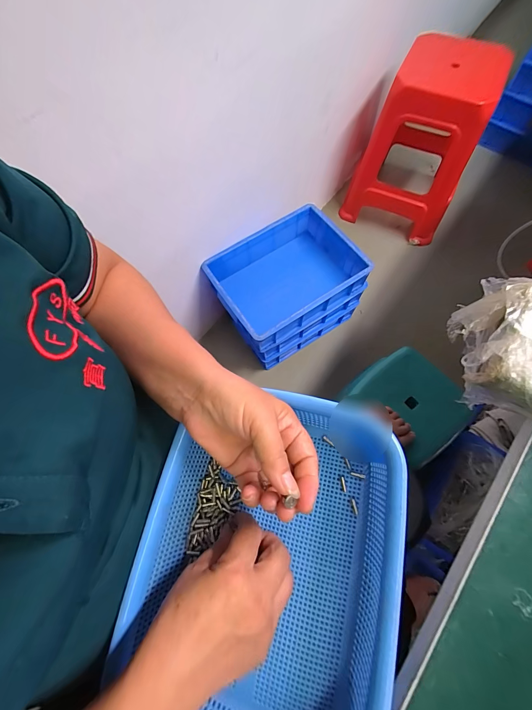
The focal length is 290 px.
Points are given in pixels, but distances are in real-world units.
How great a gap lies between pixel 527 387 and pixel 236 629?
293mm

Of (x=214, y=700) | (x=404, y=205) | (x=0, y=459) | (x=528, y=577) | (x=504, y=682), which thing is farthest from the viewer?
(x=404, y=205)

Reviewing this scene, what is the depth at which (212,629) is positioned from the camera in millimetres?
206

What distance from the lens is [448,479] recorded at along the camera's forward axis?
2.456 ft

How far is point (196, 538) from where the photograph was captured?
0.304 m

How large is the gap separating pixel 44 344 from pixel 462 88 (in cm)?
146.5

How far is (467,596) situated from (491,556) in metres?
0.036

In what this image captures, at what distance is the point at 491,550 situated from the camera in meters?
0.229

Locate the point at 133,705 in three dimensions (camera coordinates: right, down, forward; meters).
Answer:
(-0.085, 0.224, 0.186)

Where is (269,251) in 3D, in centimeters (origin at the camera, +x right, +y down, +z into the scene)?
(1.3, -34.3, 96.4)

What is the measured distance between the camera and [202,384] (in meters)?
0.241

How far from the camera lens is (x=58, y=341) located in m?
0.158

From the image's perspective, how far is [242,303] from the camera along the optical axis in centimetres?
94.6

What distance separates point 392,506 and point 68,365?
9.65 inches

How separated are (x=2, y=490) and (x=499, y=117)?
2058mm

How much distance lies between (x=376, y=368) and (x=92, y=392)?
0.705 m

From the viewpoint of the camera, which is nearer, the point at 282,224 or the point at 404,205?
the point at 282,224

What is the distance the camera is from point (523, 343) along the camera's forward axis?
24.5 centimetres

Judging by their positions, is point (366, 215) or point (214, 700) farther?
point (366, 215)

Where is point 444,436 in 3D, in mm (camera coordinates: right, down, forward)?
(405, 184, 661)

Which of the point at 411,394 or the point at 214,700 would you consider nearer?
the point at 214,700

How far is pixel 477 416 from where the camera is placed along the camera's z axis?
2.794 ft

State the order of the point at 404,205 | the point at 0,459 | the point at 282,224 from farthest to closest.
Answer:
the point at 404,205, the point at 282,224, the point at 0,459
